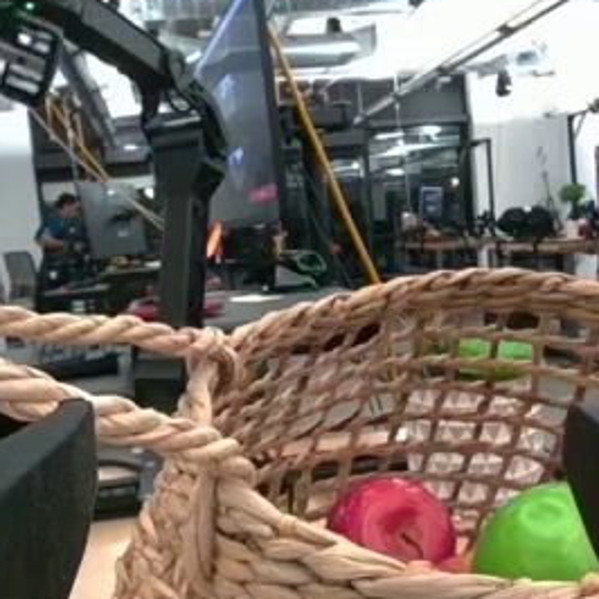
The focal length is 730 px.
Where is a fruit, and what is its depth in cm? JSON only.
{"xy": [392, 516], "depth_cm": 41.7}
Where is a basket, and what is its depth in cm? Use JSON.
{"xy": [341, 386], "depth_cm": 42.7}
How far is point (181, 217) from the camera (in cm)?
77.6
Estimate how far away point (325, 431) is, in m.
0.428
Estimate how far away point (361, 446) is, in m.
0.445
